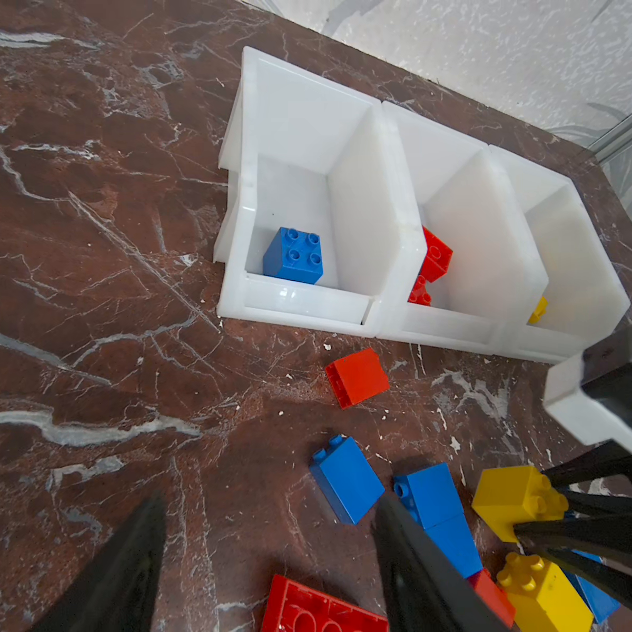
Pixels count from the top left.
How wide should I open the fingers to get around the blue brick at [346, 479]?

about 0.035m

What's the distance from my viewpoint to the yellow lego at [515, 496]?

about 0.232m

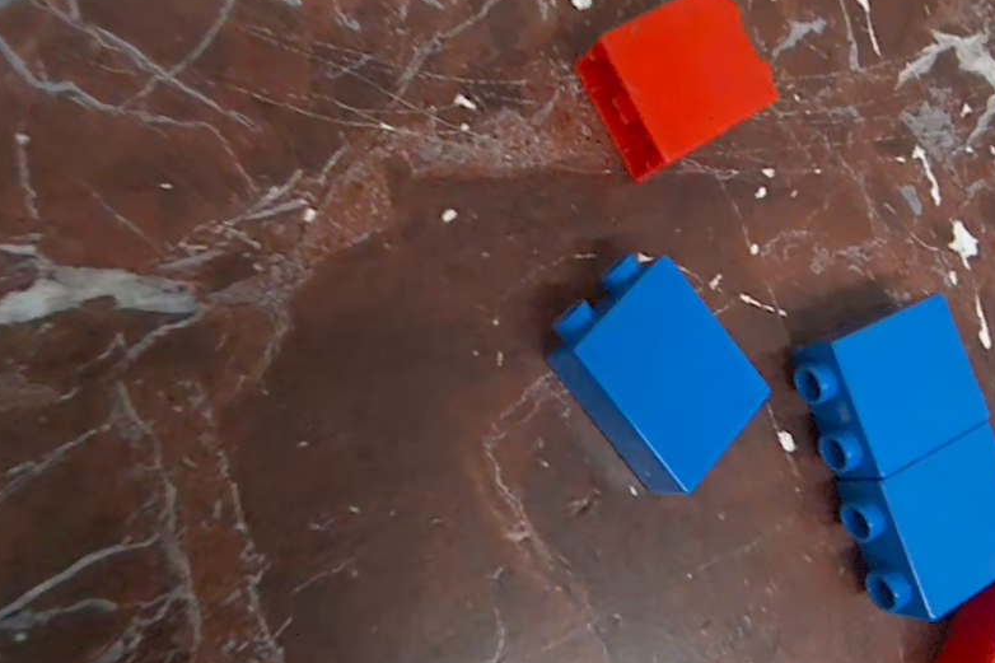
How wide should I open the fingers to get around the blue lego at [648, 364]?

about 0.035m

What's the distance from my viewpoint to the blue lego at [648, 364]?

about 0.185m

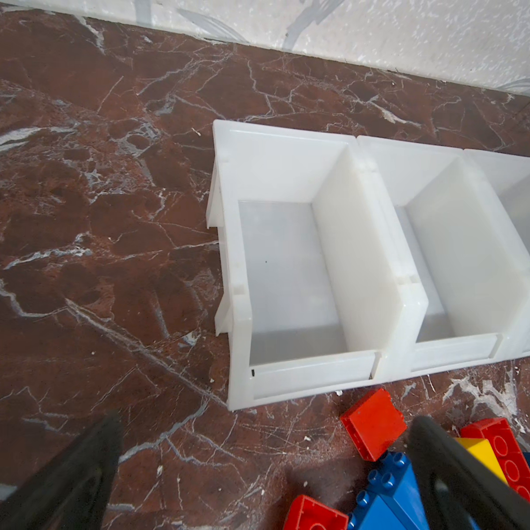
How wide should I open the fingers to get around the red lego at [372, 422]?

about 0.042m

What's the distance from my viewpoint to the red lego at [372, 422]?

about 0.222m

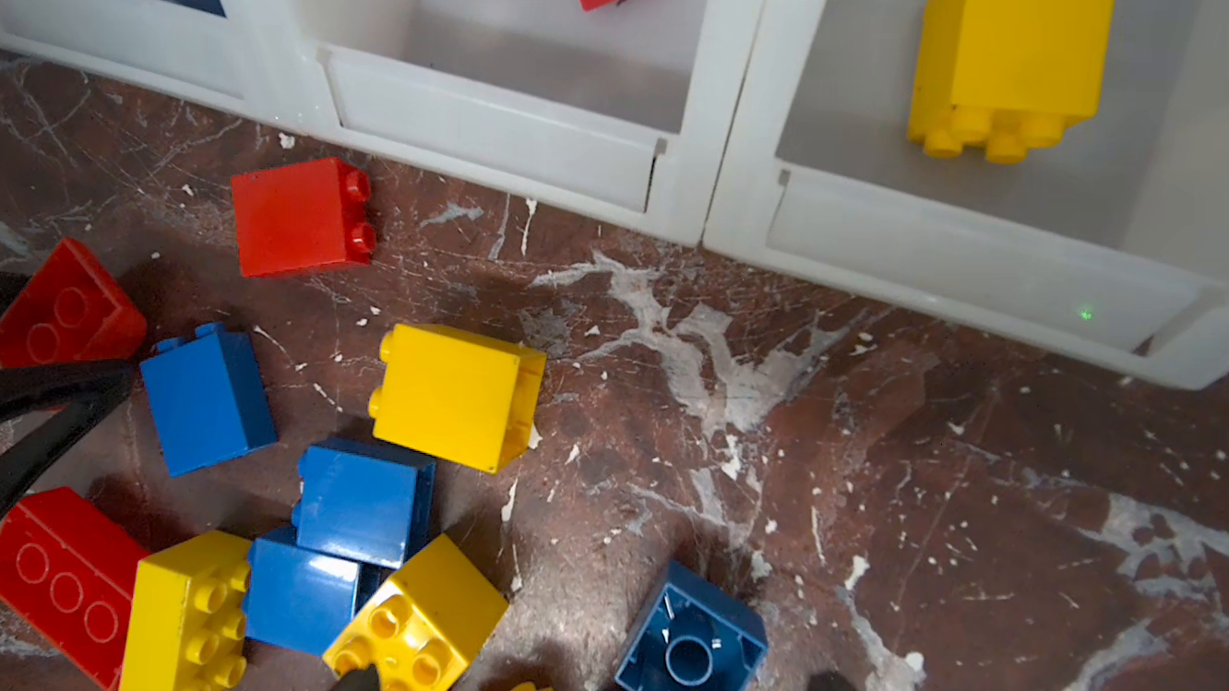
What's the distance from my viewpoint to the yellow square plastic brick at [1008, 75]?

about 0.147m

